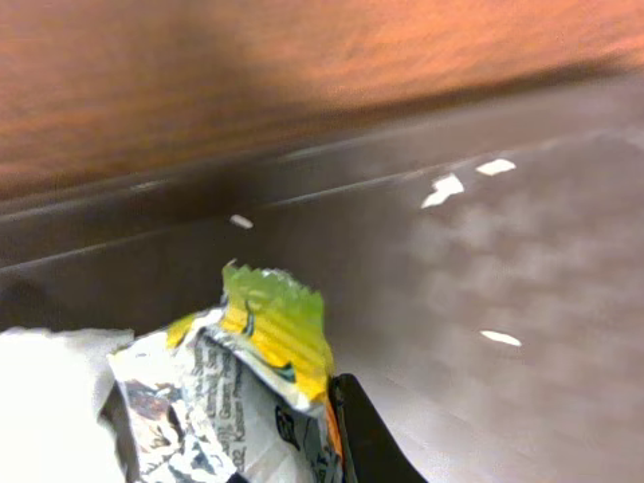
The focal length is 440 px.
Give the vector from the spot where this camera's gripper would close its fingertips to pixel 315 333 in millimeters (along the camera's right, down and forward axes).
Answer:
(-1, -13, 5)

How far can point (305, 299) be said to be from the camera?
0.10m

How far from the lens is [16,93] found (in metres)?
0.13

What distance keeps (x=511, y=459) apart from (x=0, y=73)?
0.642ft

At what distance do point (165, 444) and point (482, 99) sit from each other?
5.55 inches

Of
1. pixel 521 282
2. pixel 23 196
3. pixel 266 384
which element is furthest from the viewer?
pixel 521 282

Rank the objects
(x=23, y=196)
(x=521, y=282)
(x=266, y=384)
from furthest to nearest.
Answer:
(x=521, y=282), (x=23, y=196), (x=266, y=384)

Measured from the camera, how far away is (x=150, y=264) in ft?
0.41

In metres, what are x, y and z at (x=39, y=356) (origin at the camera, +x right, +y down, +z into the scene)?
(-0.071, 0.029, 0.108)

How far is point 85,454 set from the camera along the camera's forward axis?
0.361 ft

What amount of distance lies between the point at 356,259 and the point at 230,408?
0.06 metres

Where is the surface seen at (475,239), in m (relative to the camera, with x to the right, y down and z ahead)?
(0.050, -0.001, 0.143)

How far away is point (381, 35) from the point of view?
147 millimetres

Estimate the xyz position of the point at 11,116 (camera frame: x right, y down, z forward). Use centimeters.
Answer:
(-9.0, -3.6, 12.5)

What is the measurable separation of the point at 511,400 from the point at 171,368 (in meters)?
0.11

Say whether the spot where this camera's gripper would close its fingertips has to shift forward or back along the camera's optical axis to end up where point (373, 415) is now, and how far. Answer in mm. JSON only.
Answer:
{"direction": "back", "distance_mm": 23}

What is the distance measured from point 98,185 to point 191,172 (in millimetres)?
26

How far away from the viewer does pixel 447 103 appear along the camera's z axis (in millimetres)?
147

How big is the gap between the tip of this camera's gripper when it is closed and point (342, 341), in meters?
0.04

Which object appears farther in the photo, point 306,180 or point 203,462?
point 306,180

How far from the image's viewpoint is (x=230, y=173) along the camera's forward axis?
0.13m

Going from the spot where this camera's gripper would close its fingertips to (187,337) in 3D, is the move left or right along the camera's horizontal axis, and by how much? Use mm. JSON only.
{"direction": "left", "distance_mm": 31}

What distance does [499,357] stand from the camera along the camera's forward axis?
0.463 feet

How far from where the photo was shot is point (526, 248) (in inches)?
5.73

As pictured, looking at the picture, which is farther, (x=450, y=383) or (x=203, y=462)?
(x=450, y=383)

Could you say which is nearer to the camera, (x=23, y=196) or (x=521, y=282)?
(x=23, y=196)

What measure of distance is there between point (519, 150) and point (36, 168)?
152 millimetres
